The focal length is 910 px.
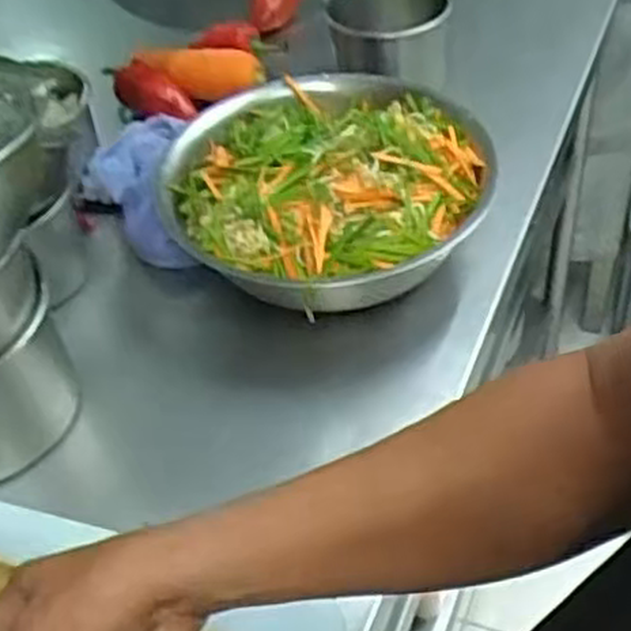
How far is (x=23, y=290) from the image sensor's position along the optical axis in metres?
0.585

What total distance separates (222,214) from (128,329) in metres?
0.130

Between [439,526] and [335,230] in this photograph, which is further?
[335,230]

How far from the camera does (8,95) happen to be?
50.1 centimetres

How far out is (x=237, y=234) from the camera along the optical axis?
2.189 ft

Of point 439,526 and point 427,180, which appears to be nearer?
point 439,526

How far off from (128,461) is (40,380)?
92 mm

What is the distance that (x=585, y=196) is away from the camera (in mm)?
1469

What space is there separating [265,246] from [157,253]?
0.122m

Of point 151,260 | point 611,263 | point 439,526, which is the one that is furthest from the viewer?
point 611,263

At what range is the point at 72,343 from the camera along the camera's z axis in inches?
28.11

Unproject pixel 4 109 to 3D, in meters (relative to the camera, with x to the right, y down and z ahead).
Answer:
(-0.159, -0.105, 0.505)

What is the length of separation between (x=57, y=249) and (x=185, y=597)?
0.402m

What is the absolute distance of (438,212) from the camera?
682 mm

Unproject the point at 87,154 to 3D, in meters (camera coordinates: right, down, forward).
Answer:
(-0.188, -0.133, 0.806)

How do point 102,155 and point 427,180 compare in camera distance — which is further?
point 102,155

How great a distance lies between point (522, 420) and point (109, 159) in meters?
0.531

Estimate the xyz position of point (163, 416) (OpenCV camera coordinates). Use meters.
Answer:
(-0.111, 0.077, 0.689)

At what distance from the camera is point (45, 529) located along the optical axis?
0.561 metres

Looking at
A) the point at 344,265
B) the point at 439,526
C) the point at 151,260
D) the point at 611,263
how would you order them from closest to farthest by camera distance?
the point at 439,526, the point at 344,265, the point at 151,260, the point at 611,263

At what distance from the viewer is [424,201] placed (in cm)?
68.1

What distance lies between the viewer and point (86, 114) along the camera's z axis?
810mm

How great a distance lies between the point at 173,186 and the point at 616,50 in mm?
799
